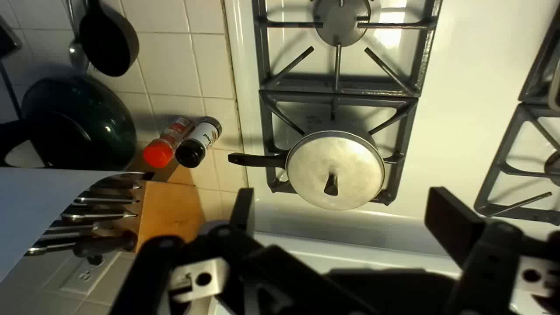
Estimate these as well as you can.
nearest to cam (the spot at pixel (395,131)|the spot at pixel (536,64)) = spot at pixel (536,64)
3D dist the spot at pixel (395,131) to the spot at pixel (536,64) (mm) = 215
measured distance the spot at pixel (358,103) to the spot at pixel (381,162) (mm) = 110
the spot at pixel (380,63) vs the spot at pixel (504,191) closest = spot at pixel (380,63)
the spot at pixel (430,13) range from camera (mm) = 440
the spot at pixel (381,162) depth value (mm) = 494
